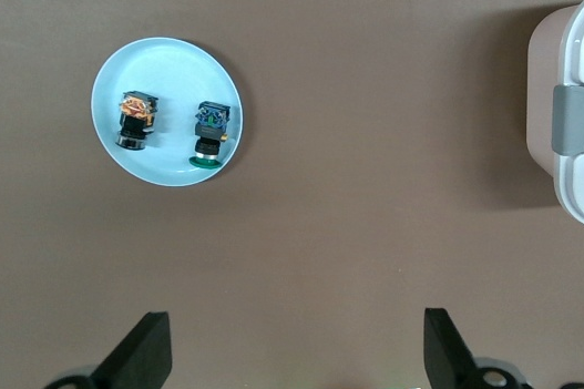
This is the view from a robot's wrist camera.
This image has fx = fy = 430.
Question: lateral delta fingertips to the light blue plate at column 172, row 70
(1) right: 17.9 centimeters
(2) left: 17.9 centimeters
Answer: 2

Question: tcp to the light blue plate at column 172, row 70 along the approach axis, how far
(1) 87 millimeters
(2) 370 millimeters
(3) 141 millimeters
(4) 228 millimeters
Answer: 2

